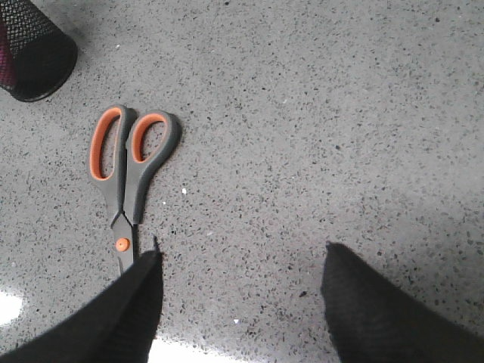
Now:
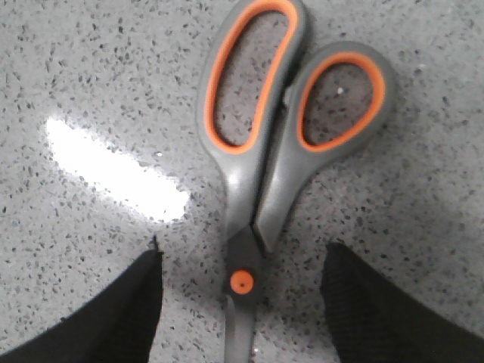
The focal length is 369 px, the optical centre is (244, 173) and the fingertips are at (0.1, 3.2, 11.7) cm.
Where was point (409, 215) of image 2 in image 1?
[208, 177]
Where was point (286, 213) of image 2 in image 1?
[138, 199]
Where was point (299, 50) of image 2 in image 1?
[129, 124]
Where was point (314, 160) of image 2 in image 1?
[143, 166]
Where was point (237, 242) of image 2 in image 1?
[116, 224]
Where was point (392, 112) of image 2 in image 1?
[184, 133]
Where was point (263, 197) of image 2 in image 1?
[124, 195]
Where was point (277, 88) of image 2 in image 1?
[120, 142]
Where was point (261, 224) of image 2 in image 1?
[125, 209]
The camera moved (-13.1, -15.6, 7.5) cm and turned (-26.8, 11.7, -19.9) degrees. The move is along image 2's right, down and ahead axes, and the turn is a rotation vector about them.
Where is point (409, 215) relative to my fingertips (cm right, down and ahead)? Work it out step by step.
Same point in image 1: (208, 177)
Lens distortion: small
With the camera's turn undone = (208, 177) rotated by (26.8, -11.7, 19.9) degrees = (154, -40)
Disparity in x = 154 - 409 = -255 px
Pixels from centre = 154 - 244 = -90 px
Depth = (focal length * move right - pixels from centre * move ahead) / disparity = (369 * (-13.1) - (-90) * 7.5) / (-255) = (-4833.9 - (-675)) / (-255) = -4158.9 / (-255) = 16.3 cm
Right of the camera = (x - centre x) * depth / focal length = (409 - 244) * 16.3 / 369 = 7.3 cm
Down from the camera = (y - centre y) * depth / focal length = (215 - 173) * 16.3 / 369 = 1.9 cm
From the fingertips = (right, down, depth) - fingertips = (7.3, 1.9, 16.3) - (0.1, 3.2, 11.7) = (7.2, -1.3, 4.6) cm
Is that point where the fingertips would close? no
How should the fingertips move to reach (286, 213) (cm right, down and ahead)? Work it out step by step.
Same point in image 1: (138, 199)
Lens distortion: small
With the camera's turn undone = (138, 199) rotated by (26.8, -11.7, 19.9) degrees = (63, -48)
Disparity in y = -48 - 213 = -261 px
Pixels from centre = -48 - 173 = -221 px
Depth = (focal length * move down - pixels from centre * move ahead) / disparity = (369 * (-15.6) - (-221) * 7.5) / (-261) = (-5756.4 - (-1657.5)) / (-261) = -4098.9 / (-261) = 15.7 cm
Right of the camera = (x - centre x) * depth / focal length = (286 - 244) * 15.7 / 369 = 1.8 cm
Down from the camera = (y - centre y) * depth / focal length = (213 - 173) * 15.7 / 369 = 1.7 cm
From the fingertips = (right, down, depth) - fingertips = (1.8, 1.7, 15.7) - (0.1, 3.2, 11.7) = (1.7, -1.5, 4.0) cm
Is that point where the fingertips would close? no
